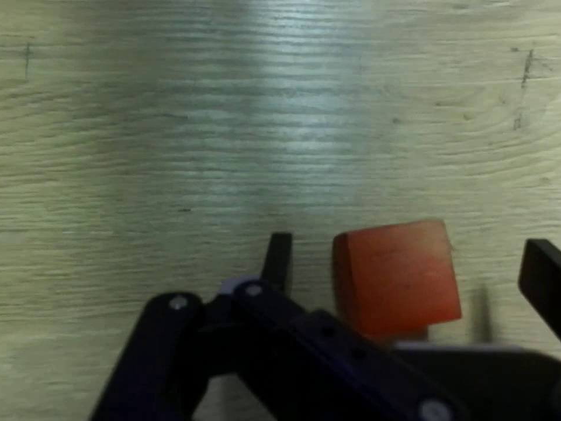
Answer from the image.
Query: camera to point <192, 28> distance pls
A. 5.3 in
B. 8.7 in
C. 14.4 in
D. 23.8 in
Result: B
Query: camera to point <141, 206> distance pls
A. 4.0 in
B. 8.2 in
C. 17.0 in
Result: B
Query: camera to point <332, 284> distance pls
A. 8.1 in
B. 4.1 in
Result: A
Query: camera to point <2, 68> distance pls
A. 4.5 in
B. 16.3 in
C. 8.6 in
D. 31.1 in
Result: C
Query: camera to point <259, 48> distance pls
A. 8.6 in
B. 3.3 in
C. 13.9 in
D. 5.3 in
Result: A
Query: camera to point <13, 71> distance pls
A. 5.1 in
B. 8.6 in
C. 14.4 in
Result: B
